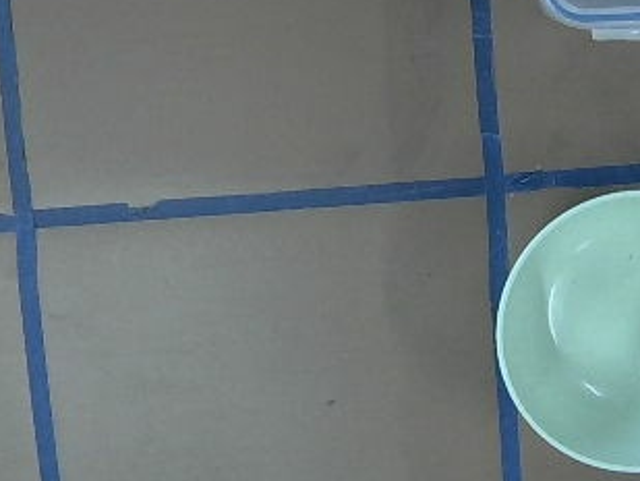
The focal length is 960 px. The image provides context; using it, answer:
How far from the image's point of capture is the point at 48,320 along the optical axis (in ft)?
1.711

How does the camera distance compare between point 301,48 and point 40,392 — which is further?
point 40,392

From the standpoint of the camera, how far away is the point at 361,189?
496 millimetres

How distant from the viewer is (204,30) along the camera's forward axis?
0.491m

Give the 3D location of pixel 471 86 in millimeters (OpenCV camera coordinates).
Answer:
(77, -78, 482)

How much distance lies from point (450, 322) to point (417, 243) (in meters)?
0.045

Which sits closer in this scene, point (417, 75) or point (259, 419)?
point (417, 75)

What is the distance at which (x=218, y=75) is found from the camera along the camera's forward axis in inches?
19.45

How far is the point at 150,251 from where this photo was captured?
51.1cm

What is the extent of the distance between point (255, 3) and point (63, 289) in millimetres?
179

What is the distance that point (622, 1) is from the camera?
1.317 ft

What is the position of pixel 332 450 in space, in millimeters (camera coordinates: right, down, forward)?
(7, 112, 518)

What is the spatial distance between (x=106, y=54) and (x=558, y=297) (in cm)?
26.2

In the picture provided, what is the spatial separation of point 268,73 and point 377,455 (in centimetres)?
20.8

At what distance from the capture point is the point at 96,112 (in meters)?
0.504

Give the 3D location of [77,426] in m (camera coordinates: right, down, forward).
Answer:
(-0.127, 0.098, 0.529)

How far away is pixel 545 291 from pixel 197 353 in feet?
0.605

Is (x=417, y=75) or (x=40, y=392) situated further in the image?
(x=40, y=392)

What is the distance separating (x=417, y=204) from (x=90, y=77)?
0.179 m

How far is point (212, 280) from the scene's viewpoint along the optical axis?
1.672ft

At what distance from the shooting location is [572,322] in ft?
1.606
